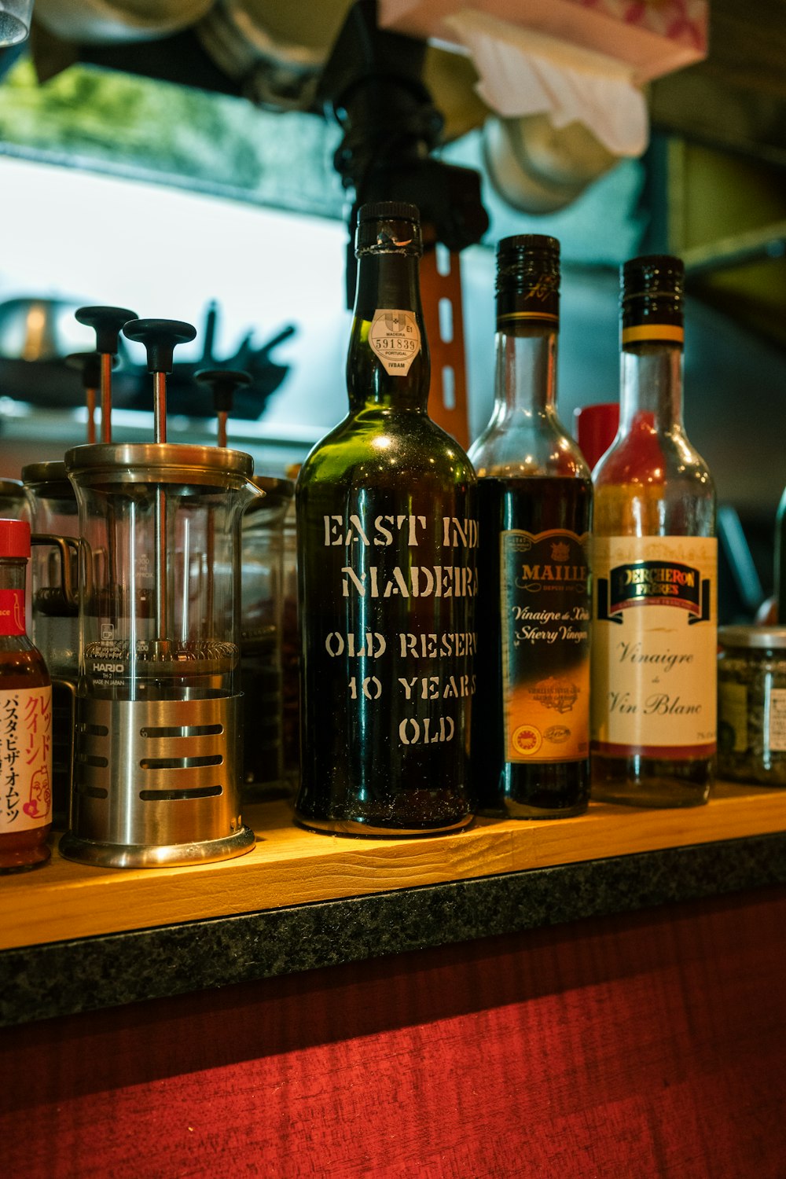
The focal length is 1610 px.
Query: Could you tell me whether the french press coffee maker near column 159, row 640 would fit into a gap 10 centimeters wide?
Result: Yes.
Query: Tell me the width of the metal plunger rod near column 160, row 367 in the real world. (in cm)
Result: 0.4
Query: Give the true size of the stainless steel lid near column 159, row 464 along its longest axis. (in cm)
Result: 8.2
